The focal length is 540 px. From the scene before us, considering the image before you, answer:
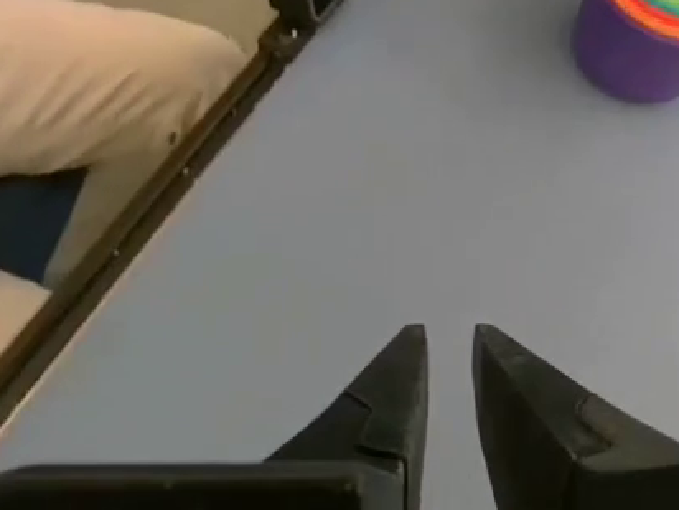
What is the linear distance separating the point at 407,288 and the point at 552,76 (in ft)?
0.49

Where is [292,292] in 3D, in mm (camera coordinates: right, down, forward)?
(-20, 17, 247)

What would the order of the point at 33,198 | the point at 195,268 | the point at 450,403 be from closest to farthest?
the point at 450,403 < the point at 195,268 < the point at 33,198

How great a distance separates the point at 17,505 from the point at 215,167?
249mm

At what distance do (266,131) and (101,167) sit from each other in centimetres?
40.3

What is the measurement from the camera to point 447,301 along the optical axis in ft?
0.79

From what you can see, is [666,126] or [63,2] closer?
[666,126]

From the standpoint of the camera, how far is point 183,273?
10.02 inches

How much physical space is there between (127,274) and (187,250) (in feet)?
0.09

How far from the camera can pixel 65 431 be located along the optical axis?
231mm

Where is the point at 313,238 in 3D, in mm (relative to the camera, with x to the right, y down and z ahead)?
(-11, -8, 257)

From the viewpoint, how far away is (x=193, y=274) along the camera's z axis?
0.833 ft

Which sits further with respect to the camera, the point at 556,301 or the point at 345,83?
the point at 345,83

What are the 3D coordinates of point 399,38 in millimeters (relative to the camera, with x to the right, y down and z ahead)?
(34, -121, 302)

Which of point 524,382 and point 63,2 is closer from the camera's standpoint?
point 524,382

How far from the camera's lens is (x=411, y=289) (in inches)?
9.57

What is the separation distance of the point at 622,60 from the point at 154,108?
475 millimetres

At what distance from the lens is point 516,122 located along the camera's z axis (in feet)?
0.90

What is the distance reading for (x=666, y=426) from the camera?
0.21 meters

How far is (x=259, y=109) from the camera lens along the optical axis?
0.29m

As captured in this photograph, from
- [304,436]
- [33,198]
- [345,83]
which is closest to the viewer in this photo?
[304,436]

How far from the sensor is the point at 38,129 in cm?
58.1

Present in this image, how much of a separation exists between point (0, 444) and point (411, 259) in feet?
0.60
